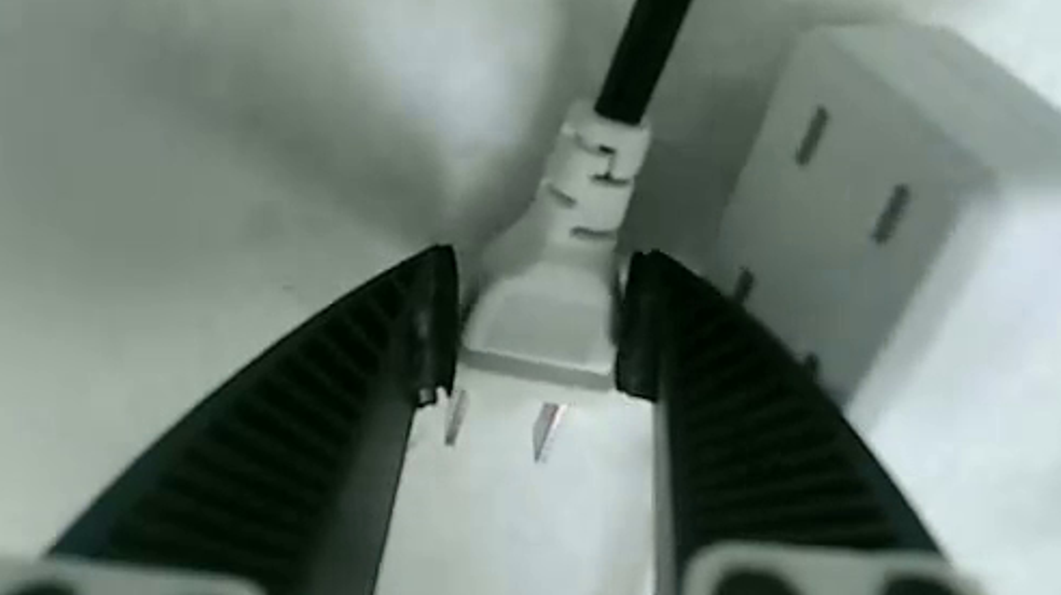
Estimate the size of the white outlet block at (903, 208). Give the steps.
True span: about 3.3 cm
Edge pixels: (799, 351), (1004, 71)
Span in the image = sqrt((1004 - 799)^2 + (351 - 71)^2) = 347 px
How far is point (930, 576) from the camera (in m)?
0.07
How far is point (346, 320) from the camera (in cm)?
10.6
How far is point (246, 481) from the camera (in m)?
0.09
